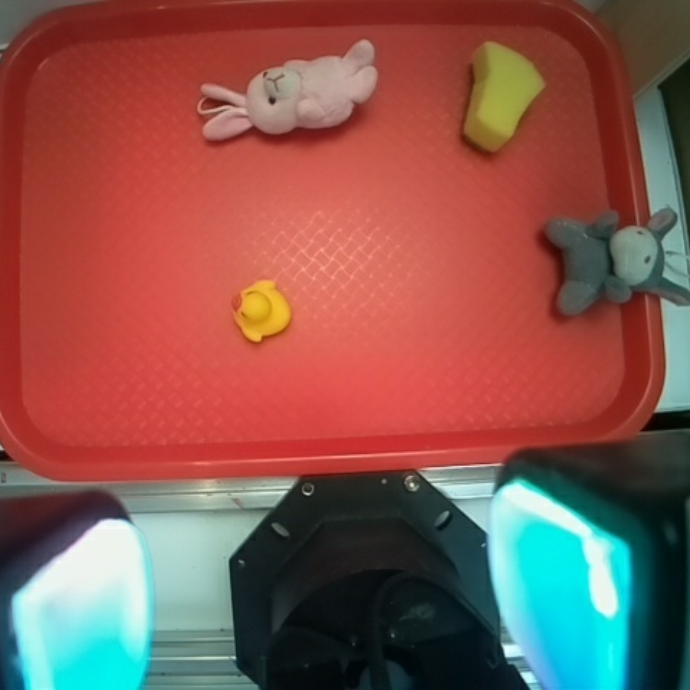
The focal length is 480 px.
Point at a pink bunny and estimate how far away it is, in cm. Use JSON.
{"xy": [311, 94], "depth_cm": 26.4}
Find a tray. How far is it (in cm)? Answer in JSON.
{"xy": [426, 352], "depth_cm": 28.7}
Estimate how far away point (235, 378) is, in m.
0.283
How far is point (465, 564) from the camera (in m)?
0.257
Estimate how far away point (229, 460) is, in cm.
26.8
